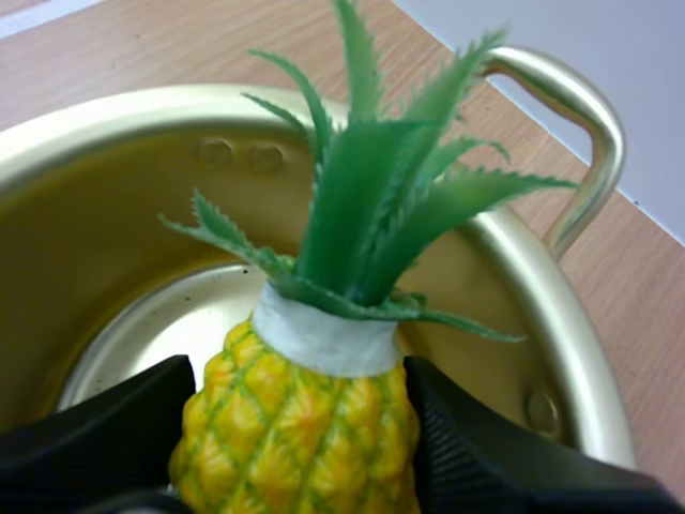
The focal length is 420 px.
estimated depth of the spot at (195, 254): 15 centimetres
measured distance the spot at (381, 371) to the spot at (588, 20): 26 centimetres
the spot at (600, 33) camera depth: 24 centimetres
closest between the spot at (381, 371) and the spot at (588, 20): the spot at (381, 371)
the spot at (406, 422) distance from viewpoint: 9 centimetres
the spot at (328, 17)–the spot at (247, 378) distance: 20 centimetres
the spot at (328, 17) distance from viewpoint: 21 centimetres
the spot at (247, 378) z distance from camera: 9 centimetres
